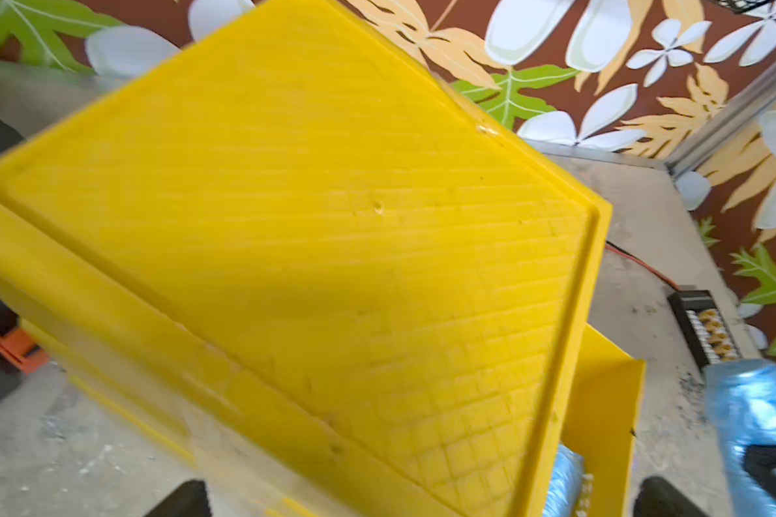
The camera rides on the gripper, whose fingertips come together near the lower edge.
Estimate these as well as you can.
Q: Please estimate how far the blue roll @ (748, 392) lies ahead of the gripper tips along its pointing axis. (Unit: inches) Tell me briefly.
A: Something like 5.2 in.
Q: What's the horizontal offset of the blue roll @ (748, 392) from the tool tip in this view, in inches? Tell me briefly.
A: Looks like 7.3 in right.
